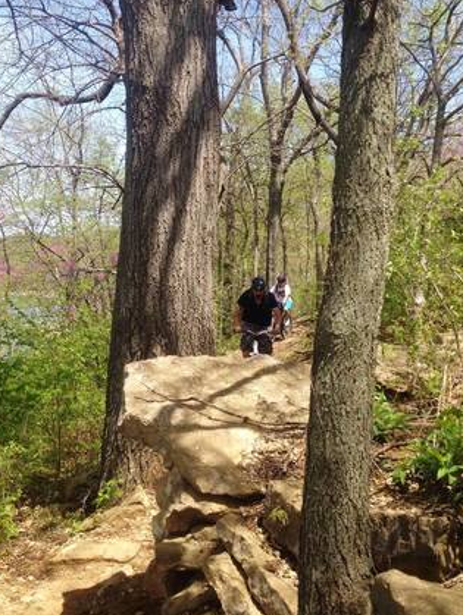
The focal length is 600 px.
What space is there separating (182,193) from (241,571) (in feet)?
9.10

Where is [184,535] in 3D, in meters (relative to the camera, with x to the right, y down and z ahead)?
(-0.27, 1.28, 3.50)

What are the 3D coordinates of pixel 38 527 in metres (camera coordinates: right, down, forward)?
(-1.61, 1.84, 5.16)

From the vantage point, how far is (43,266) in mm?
16454

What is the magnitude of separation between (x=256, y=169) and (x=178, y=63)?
40.3 ft

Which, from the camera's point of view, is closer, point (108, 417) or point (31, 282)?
point (108, 417)

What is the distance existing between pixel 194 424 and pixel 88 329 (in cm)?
409

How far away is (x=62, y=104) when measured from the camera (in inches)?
238

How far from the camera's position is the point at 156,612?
386 cm

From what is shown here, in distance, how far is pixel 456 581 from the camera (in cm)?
241

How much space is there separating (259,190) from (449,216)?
50.7 feet

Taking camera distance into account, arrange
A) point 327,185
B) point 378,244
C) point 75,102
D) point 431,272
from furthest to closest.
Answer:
point 327,185 > point 75,102 > point 431,272 > point 378,244

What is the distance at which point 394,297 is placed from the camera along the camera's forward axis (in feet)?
21.7

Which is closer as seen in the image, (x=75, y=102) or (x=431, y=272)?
(x=431, y=272)

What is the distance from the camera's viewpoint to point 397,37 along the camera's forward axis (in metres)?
2.41

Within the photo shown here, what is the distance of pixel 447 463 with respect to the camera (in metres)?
2.63

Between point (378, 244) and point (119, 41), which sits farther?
point (119, 41)

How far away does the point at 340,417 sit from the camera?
7.49ft

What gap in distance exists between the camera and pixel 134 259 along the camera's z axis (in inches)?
185

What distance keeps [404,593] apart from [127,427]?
1929 millimetres

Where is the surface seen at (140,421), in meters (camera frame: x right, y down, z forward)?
(-0.53, 0.66, 3.56)

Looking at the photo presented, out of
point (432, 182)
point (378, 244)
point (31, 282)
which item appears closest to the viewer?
point (378, 244)

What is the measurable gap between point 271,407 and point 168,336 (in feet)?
4.08
